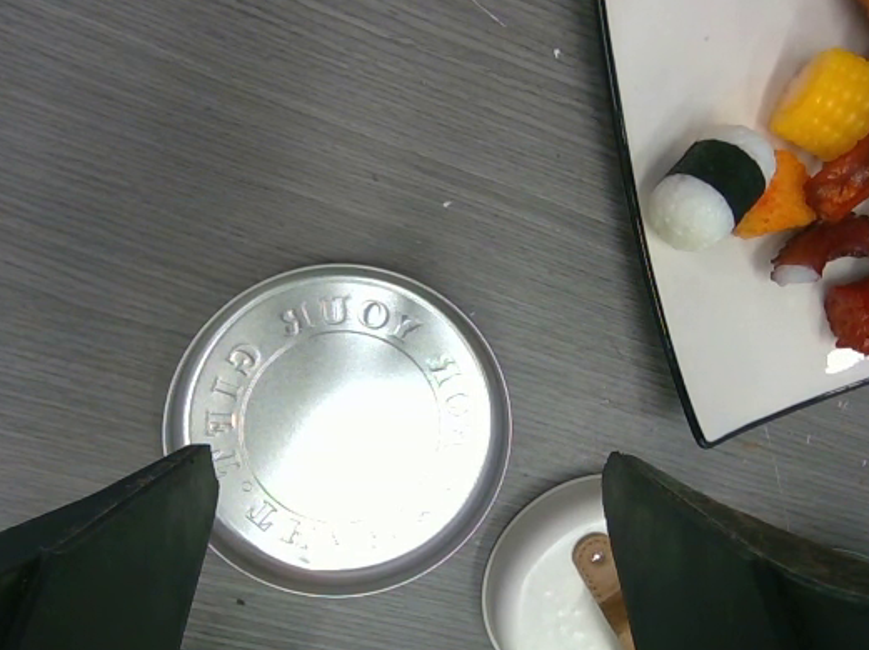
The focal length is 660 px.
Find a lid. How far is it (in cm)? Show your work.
Location: (341, 389)
Opposite edges: (270, 281), (412, 575)
Size in pixels = sqrt((412 - 270)^2 + (575 - 281)^2) = 326 px
Actual size ≈ 14.0 cm
Depth = focal length * actual size / size in pixels = 660 * 14.0 / 326 = 28.3 cm
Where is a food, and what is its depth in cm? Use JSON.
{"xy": [829, 105], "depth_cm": 23.8}
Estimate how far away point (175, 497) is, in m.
0.123
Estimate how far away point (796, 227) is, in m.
0.270
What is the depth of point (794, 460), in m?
0.308
